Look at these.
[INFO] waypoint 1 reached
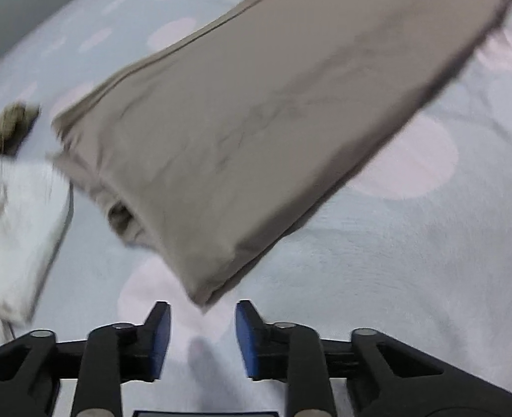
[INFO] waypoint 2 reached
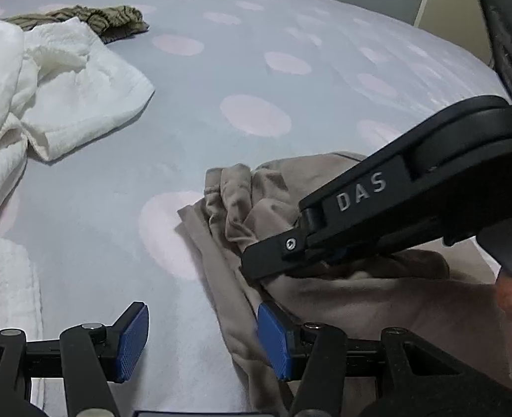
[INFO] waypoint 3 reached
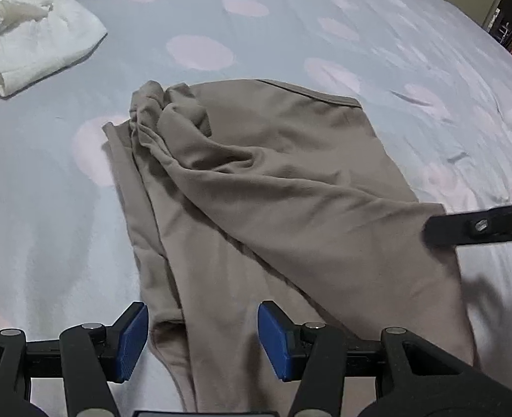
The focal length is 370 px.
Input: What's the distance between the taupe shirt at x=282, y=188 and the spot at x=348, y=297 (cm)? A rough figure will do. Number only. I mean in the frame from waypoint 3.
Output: 7
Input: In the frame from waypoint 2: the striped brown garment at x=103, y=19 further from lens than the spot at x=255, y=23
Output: no
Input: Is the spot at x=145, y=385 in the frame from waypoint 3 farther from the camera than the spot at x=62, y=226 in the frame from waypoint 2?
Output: no
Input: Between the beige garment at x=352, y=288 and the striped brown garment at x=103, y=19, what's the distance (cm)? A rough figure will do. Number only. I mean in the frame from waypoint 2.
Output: 42
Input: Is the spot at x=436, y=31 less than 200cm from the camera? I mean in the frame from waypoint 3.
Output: yes
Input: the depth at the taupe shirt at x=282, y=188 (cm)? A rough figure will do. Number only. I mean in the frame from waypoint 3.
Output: 20
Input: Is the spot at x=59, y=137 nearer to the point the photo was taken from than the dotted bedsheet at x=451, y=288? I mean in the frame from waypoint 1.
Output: no
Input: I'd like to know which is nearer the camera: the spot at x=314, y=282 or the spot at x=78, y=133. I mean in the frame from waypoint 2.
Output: spot at x=314, y=282
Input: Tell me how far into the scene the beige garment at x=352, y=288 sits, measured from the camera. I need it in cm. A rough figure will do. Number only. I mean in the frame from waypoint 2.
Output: 18
